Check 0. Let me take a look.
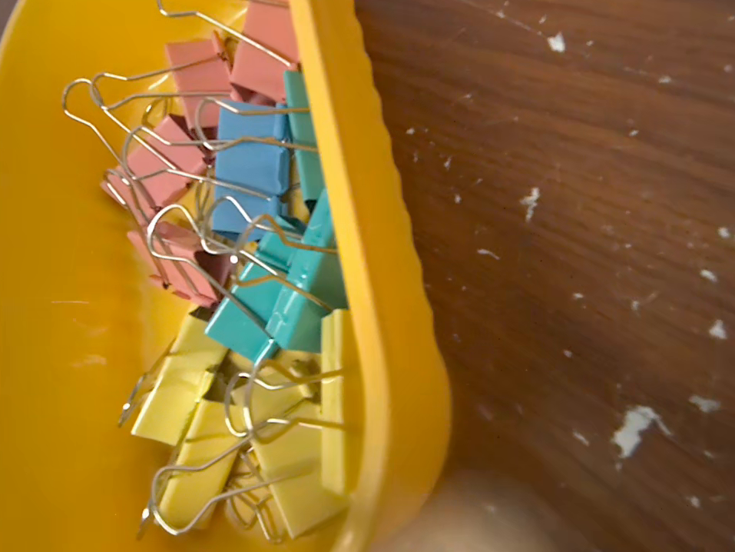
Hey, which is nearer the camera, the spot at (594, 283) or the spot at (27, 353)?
The spot at (594, 283) is closest.
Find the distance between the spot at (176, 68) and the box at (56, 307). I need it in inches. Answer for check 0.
Straight line: 4.4in.
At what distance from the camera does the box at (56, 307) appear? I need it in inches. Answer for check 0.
8.7in from the camera.
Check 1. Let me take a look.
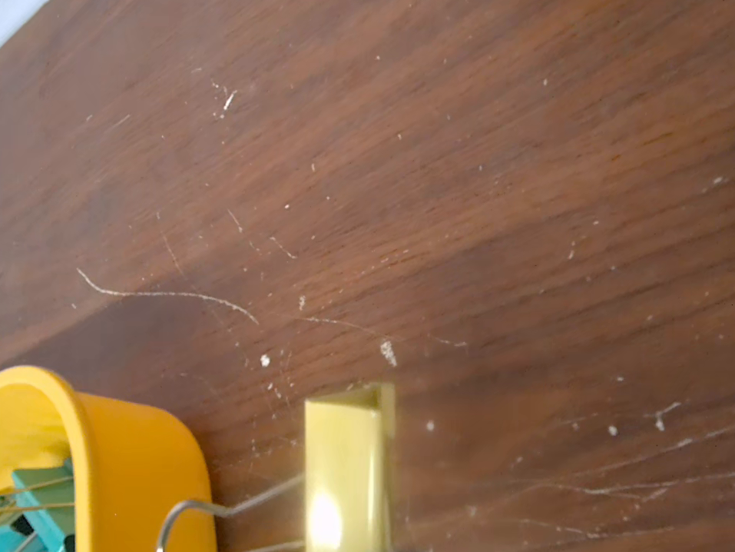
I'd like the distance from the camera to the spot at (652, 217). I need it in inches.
Roughly 6.4in from the viewpoint.
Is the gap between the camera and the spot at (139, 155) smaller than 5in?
No
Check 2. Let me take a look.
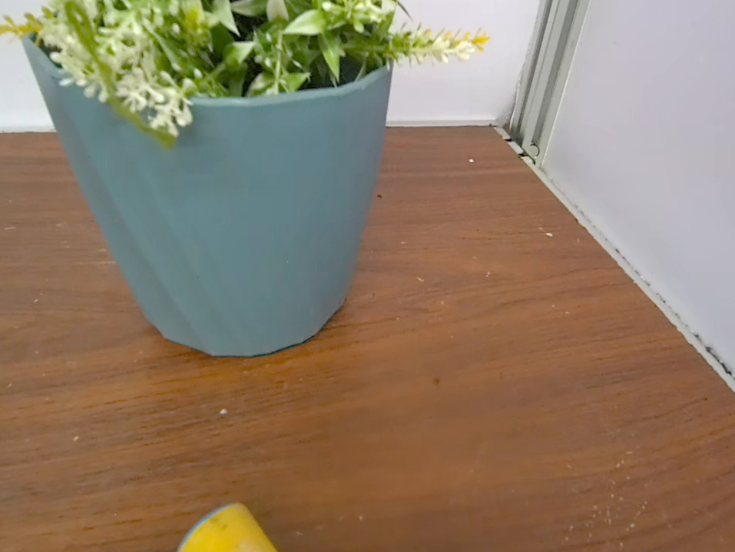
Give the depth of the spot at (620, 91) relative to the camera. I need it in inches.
15.9in, roughly.
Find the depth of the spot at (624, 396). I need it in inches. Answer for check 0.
5.7in.
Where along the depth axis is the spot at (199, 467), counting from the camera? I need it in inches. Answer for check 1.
The camera is 7.9in from the spot at (199, 467).
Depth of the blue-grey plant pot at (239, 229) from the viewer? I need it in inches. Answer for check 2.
About 7.5in from the camera.
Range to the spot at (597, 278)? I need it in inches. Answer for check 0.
That's 6.1in.
